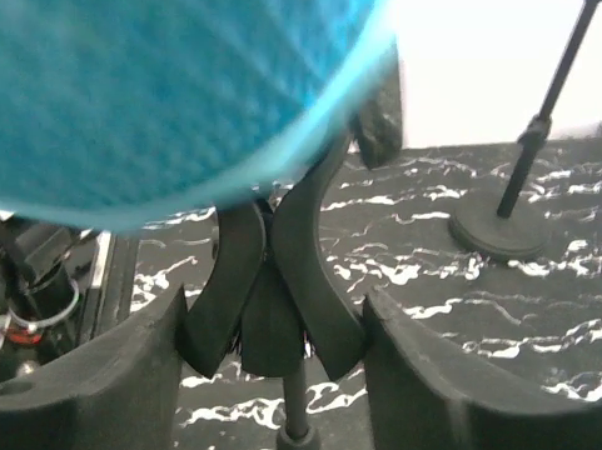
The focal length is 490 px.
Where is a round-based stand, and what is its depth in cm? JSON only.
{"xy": [517, 238], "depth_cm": 55.6}
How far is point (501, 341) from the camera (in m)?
0.474
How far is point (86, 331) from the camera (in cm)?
48.3
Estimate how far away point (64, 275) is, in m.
0.468
